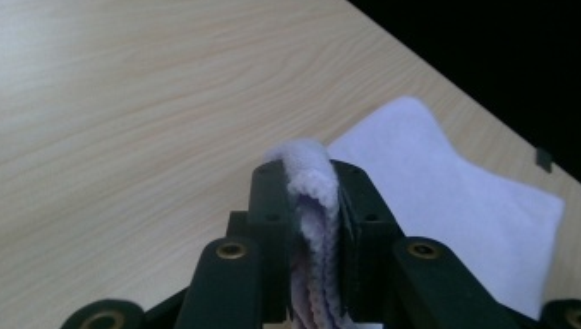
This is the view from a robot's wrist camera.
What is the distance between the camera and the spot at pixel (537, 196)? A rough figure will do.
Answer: The camera is 40cm from the spot at pixel (537, 196).
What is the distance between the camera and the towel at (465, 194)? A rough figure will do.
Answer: The camera is 35cm from the towel at (465, 194).
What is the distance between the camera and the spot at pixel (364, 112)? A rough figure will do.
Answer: The camera is 39cm from the spot at pixel (364, 112).
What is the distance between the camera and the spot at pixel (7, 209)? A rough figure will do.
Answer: The camera is 19cm from the spot at pixel (7, 209).
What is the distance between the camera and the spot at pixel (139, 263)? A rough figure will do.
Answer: The camera is 20cm from the spot at pixel (139, 263).
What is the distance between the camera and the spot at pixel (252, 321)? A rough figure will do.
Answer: The camera is 5cm from the spot at pixel (252, 321).
